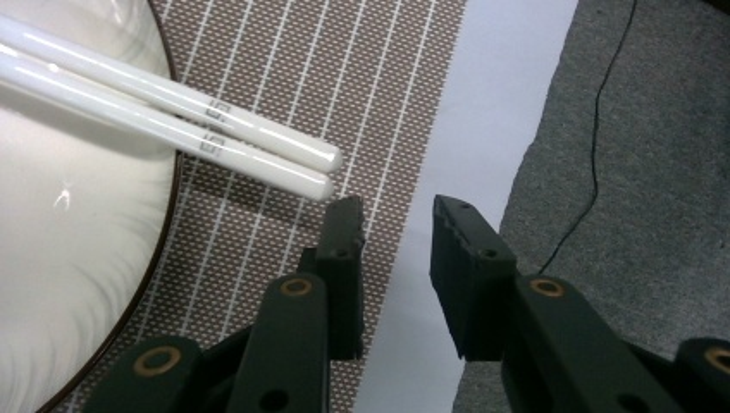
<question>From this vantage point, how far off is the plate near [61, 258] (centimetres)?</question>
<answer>11.3</answer>
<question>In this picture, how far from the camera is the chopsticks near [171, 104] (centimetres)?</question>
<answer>9.4</answer>
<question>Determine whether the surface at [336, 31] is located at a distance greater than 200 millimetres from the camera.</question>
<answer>Nope</answer>
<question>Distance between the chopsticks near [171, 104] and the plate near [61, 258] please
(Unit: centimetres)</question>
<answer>6.4</answer>
